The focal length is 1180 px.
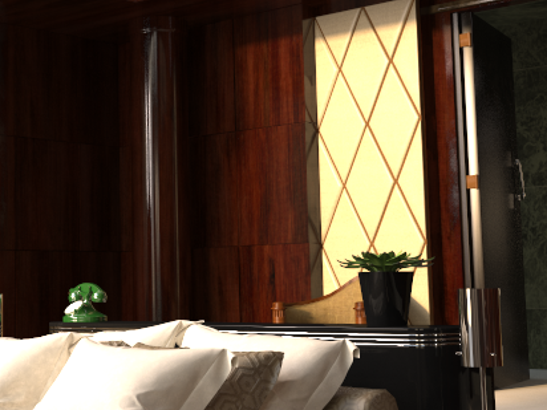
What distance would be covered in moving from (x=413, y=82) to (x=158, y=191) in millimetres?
1424

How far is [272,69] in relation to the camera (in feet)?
20.1

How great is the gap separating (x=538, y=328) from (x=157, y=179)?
2.43 metres

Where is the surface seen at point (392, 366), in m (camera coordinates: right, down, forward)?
(0.30, 0.41, 3.09)

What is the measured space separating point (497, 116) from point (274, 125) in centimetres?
111

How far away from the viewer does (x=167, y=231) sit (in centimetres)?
611

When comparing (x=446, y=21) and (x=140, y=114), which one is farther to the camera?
(x=140, y=114)

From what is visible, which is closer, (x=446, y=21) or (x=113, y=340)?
(x=113, y=340)

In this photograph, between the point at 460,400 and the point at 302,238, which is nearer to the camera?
the point at 460,400

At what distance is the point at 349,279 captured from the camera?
5.88m

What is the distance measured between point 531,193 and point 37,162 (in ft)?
9.42

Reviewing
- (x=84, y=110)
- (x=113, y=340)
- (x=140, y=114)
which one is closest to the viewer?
(x=113, y=340)

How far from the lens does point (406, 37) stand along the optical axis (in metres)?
5.73

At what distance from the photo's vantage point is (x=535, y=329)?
7020 millimetres

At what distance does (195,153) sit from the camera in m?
6.43

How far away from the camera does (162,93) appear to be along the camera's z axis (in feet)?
20.2

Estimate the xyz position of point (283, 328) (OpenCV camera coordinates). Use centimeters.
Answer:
(2, 34, 331)

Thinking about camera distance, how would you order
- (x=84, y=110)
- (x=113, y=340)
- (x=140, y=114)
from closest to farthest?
(x=113, y=340) < (x=140, y=114) < (x=84, y=110)

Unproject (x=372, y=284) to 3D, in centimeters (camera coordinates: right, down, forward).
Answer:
(26, 21, 321)

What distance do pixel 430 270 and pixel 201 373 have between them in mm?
3067

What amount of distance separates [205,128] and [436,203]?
54.4 inches

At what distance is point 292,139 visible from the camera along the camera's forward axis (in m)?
6.01

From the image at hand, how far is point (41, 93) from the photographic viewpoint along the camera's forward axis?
6358 mm
